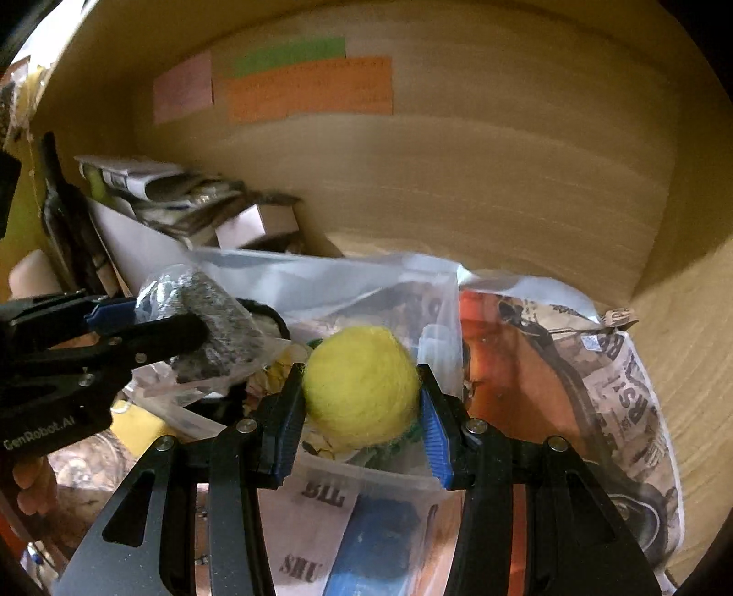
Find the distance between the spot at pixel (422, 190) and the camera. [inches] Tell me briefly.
Looking through the camera, the spot at pixel (422, 190) is about 11 inches away.

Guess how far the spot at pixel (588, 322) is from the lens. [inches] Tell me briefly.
In camera coordinates, the spot at pixel (588, 322) has a depth of 10 inches.

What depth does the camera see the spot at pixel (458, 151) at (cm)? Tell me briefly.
The camera is separated from the spot at pixel (458, 151) by 23 centimeters.

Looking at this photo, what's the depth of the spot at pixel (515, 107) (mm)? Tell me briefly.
The camera is separated from the spot at pixel (515, 107) by 180 millimeters.

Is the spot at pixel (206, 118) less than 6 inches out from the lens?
No

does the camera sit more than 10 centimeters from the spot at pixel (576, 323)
Yes

